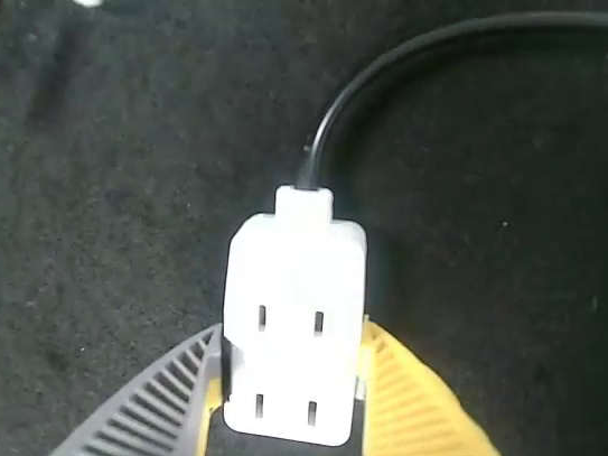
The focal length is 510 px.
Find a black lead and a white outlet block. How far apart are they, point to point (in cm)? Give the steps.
Black lead: at (358, 82), depth ~ 10.9 cm
White outlet block: at (297, 304), depth ~ 10.7 cm
Offset across the image ~ 4.9 cm
Depth offset = 10.9 - 10.7 = 0.2 cm
Total distance = sqrt(offset across the image**2 + depth offset**2) = sqrt(4.9**2 + 0.2**2) = 4.9 cm
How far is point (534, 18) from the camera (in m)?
0.10
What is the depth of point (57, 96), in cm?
11.7
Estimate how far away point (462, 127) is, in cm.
11.2
